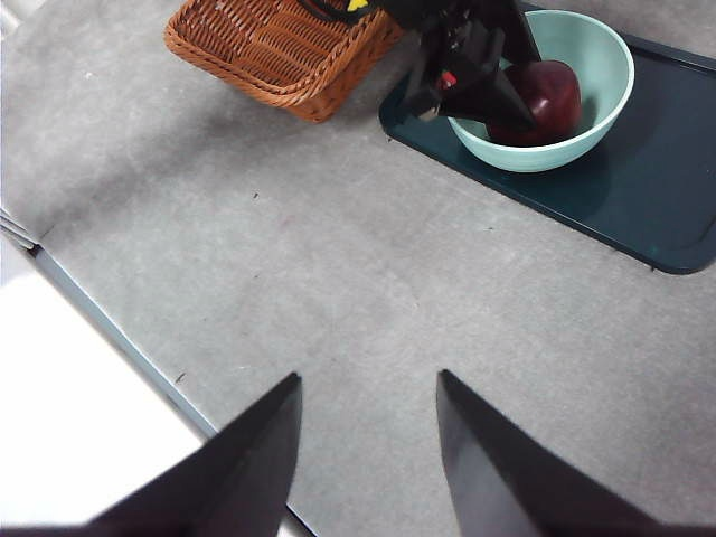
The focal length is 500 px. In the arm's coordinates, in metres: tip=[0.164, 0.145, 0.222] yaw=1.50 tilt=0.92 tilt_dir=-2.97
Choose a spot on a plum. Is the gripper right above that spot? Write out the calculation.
Plum: at (549, 94)
Going straight down, the gripper lands at: (470, 484)
Offset right in the picture ≈ 0.079 m
Offset up in the picture ≈ 0.216 m
Picture right, in the arm's axes = (cos(yaw), sin(yaw)) = (cos(1.50), sin(1.50)) = (0.071, 0.997)
Picture up, in the arm's axes = (-sin(yaw), cos(yaw)) = (-0.997, 0.071)
Move = offset right × picture right + offset up × picture up = 0.079 × (0.071, 0.997) + 0.216 × (-0.997, 0.071) = (-0.210, 0.094) m
New position = tip + move = (0.164, 0.145) + (-0.210, 0.094) = (-0.046, 0.239) m
Length of the move = √((-0.210)² + 0.094²) = 0.230 m
Lined up (within 0.02 m)? 0.230 ≥ 0.02, so no
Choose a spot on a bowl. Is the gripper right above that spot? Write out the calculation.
Bowl: at (609, 90)
Going straight down, the gripper lands at: (470, 484)
Offset right in the picture ≈ 0.119 m
Offset up in the picture ≈ 0.234 m
Picture right, in the arm's axes = (cos(yaw), sin(yaw)) = (cos(1.50), sin(1.50)) = (0.071, 0.997)
Picture up, in the arm's axes = (-sin(yaw), cos(yaw)) = (-0.997, 0.071)
Move = offset right × picture right + offset up × picture up = 0.119 × (0.071, 0.997) + 0.234 × (-0.997, 0.071) = (-0.225, 0.135) m
New position = tip + move = (0.164, 0.145) + (-0.225, 0.135) = (-0.061, 0.280) m
Length of the move = √((-0.225)² + 0.135²) = 0.262 m
Lined up (within 0.02 m)? 0.262 ≥ 0.02, so no
